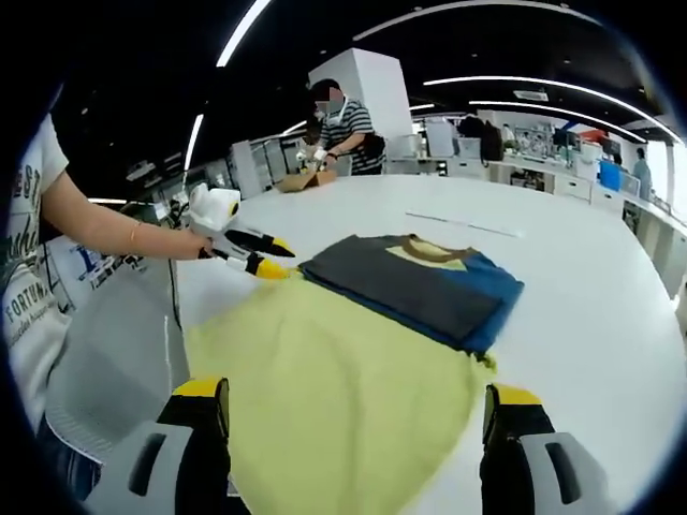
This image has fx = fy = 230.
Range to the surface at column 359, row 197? 0.813 metres or so.
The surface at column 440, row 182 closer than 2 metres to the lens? yep
